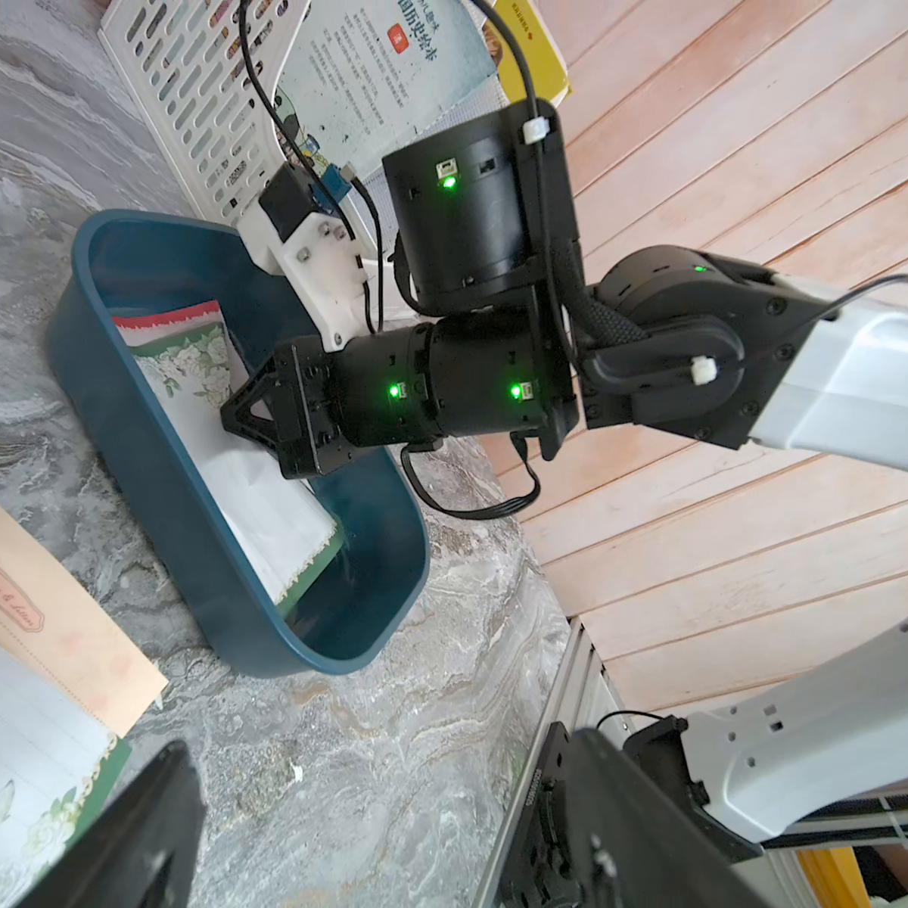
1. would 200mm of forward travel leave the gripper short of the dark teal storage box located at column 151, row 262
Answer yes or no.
Yes
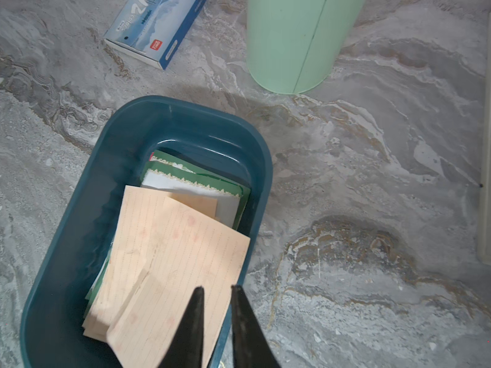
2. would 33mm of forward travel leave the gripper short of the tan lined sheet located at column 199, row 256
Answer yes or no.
Yes
